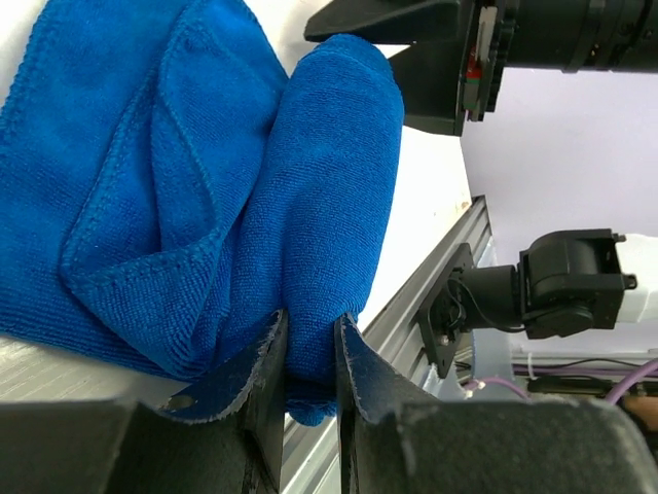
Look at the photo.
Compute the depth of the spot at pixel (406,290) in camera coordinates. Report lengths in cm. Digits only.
33.9
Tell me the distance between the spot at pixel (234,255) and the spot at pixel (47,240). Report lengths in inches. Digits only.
2.5
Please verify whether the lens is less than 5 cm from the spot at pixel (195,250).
no
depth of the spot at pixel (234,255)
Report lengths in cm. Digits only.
15.6
